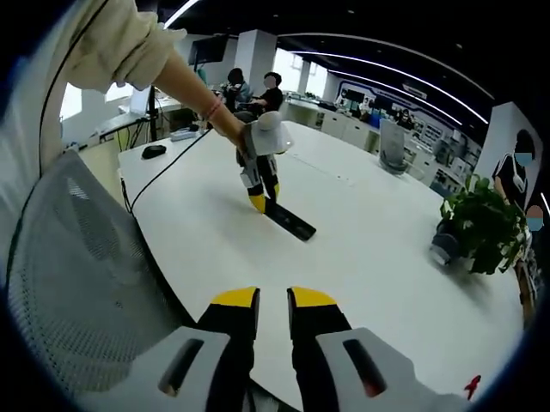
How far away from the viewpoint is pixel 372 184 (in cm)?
61.6

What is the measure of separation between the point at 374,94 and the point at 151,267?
602.1 centimetres

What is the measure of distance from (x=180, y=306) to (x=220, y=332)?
0.214 meters

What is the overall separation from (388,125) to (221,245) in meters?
1.691

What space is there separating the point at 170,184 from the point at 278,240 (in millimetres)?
328

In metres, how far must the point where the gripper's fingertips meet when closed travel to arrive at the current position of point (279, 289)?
0.154

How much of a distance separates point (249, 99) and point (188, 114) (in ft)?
3.291

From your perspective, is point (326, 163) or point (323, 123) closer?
point (326, 163)

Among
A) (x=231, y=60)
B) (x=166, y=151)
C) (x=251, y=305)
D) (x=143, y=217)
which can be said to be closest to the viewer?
(x=251, y=305)

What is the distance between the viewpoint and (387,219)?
456 millimetres

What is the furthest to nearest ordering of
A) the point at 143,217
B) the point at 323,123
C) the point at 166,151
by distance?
1. the point at 323,123
2. the point at 166,151
3. the point at 143,217

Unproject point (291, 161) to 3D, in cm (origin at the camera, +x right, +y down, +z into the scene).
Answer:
(6.7, -16.5, 64.8)

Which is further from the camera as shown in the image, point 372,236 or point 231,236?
point 372,236

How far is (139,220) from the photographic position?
318 mm

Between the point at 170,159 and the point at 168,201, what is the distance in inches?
9.97

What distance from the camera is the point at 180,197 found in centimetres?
39.9

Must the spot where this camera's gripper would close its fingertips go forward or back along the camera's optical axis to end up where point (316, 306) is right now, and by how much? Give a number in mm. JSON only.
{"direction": "back", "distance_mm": 47}

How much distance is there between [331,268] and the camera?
0.306 m

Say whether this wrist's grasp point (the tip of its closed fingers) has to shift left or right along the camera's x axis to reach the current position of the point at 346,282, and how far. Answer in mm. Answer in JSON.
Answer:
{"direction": "right", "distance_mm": 119}

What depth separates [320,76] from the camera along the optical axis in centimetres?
451.2

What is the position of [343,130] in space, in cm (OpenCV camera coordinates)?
(106.2, -115.6, 244.0)

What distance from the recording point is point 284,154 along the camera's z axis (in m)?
0.696

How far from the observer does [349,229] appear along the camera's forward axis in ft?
1.307

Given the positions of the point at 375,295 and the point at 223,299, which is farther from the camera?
the point at 375,295

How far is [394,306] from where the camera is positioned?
24.1 cm

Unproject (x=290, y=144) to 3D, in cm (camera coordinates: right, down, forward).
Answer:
(3.0, -11.1, 31.0)

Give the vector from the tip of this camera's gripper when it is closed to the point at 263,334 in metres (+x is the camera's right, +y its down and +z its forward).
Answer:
(-0.025, 0.118, 0.073)
